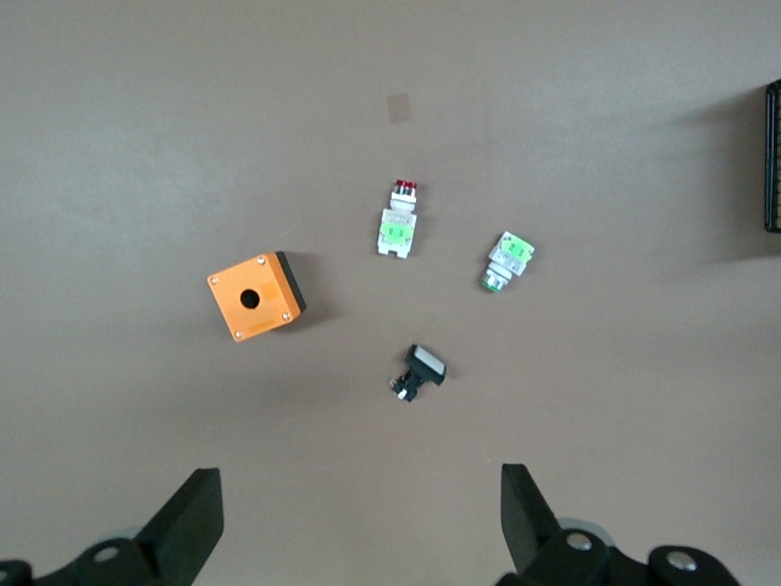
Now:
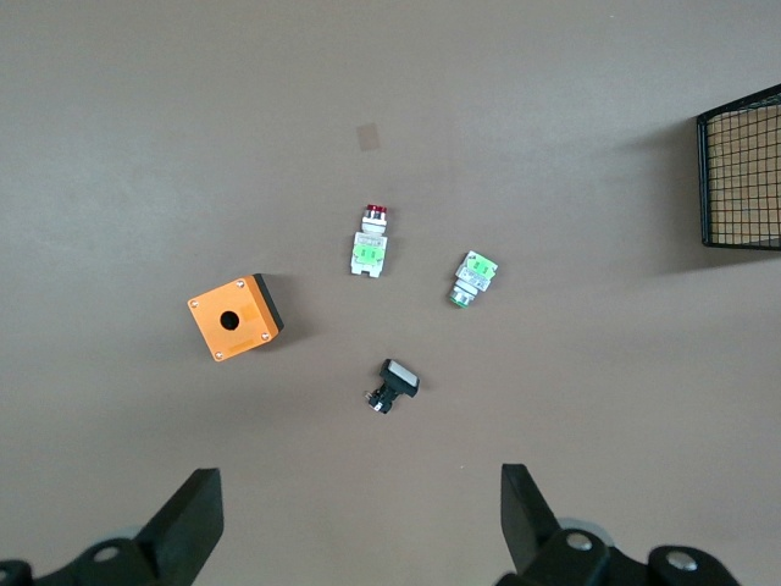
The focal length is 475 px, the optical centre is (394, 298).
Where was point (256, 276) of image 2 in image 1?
[279, 254]
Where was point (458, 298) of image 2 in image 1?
[490, 282]
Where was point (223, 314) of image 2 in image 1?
[244, 292]
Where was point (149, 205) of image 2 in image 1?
[171, 178]
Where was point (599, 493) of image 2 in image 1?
[635, 495]
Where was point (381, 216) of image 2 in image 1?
[411, 193]
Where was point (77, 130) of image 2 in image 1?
[99, 98]
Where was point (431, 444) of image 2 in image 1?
[457, 436]
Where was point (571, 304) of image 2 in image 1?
[613, 292]
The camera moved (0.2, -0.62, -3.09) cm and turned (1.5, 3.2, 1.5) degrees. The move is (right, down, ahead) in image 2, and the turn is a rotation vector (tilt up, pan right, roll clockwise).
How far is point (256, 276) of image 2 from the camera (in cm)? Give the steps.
Match in image 1: (279, 254)
Lens distortion: small
With the camera's turn undone = (279, 254) rotated by (-1.5, -3.2, -1.5) degrees = (250, 269)
Shift in y = 269 - 276 = -7 px, too small to triangulate
Depth ≈ 57.1 cm
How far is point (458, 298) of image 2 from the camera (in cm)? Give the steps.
Match in image 1: (490, 282)
Lens distortion: small
With the camera's turn undone = (490, 282) rotated by (-1.5, -3.2, -1.5) degrees = (462, 292)
Shift in y = 292 - 298 = -6 px, too small to triangulate
Depth ≈ 56.1 cm
